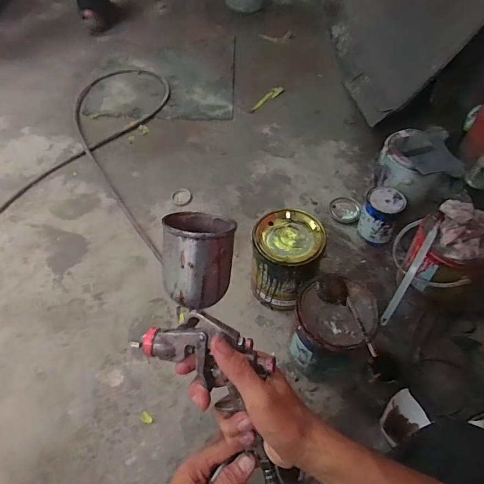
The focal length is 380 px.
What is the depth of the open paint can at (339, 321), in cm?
80.7
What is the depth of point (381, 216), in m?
1.004
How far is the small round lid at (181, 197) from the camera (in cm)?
117.2
